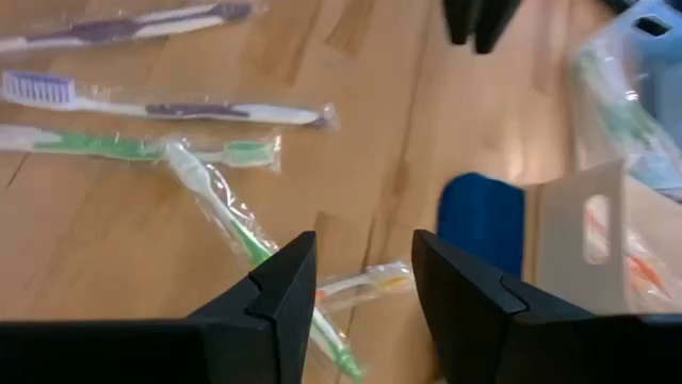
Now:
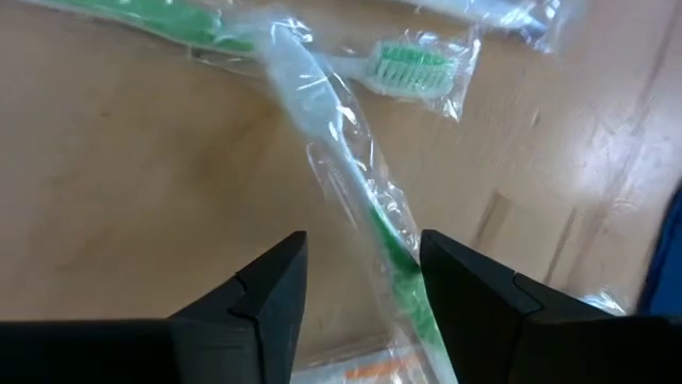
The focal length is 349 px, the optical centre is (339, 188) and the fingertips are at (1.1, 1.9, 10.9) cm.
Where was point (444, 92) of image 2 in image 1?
[269, 161]
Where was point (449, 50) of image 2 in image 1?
[265, 140]
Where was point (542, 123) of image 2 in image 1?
[338, 167]
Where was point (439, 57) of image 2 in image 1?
[260, 144]
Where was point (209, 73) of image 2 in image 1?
[140, 171]
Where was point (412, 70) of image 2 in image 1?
[248, 153]
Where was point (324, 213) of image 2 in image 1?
[211, 235]
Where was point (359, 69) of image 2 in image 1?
[219, 157]
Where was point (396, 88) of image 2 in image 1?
[242, 163]
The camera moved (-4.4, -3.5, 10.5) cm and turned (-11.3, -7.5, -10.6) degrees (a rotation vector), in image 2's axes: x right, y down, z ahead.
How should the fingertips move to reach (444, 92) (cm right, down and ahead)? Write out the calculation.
Match in image 1: (269, 161)
Lens distortion: small
With the camera's turn undone = (269, 161) rotated by (11.3, 7.5, 10.6) degrees = (326, 82)
Shift in x = 326 - 444 = -118 px
Pixels from centre = 326 - 339 = -13 px
Depth = (focal length * move right - pixels from centre * move ahead) / shift = (349 * (-4.4) - (-13) * 10.5) / (-118) = (-1535.6 - (-136.5)) / (-118) = -1399.1 / (-118) = 11.9 cm
Right of the camera = (x - centre x) * depth / focal length = (444 - 339) * 11.9 / 349 = 3.6 cm
Down from the camera = (y - centre y) * depth / focal length = (92 - 188) * 11.9 / 349 = -3.3 cm
From the fingertips = (right, down, depth) - fingertips = (3.6, -3.3, 11.9) - (1.1, 1.9, 10.9) = (2.5, -5.2, 1.0) cm
Between the fingers? no
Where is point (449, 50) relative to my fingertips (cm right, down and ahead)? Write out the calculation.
Match in image 1: (265, 140)
Lens distortion: small
With the camera's turn undone = (265, 140) rotated by (11.3, 7.5, 10.6) degrees = (326, 60)
Shift in x = 326 - 449 = -123 px
Pixels from centre = 326 - 339 = -13 px
Depth = (focal length * move right - pixels from centre * move ahead) / shift = (349 * (-4.4) - (-13) * 10.5) / (-123) = (-1535.6 - (-136.5)) / (-123) = -1399.1 / (-123) = 11.4 cm
Right of the camera = (x - centre x) * depth / focal length = (449 - 339) * 11.4 / 349 = 3.6 cm
Down from the camera = (y - centre y) * depth / focal length = (50 - 188) * 11.4 / 349 = -4.5 cm
From the fingertips = (right, down, depth) - fingertips = (3.6, -4.5, 11.4) - (1.1, 1.9, 10.9) = (2.5, -6.4, 0.5) cm
Between the fingers? no
